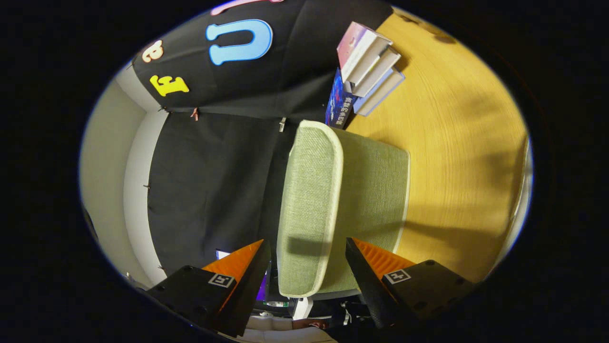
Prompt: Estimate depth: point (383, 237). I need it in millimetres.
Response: About 198 mm from the camera.

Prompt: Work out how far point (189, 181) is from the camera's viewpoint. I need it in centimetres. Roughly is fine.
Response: Maybe 89 cm.

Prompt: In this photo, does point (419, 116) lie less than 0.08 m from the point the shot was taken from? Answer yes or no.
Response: No

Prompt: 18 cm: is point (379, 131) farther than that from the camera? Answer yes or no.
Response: Yes

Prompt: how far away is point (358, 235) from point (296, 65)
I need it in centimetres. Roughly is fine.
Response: roughly 77 cm

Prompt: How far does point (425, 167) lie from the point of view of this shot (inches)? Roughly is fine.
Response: Around 7 in.

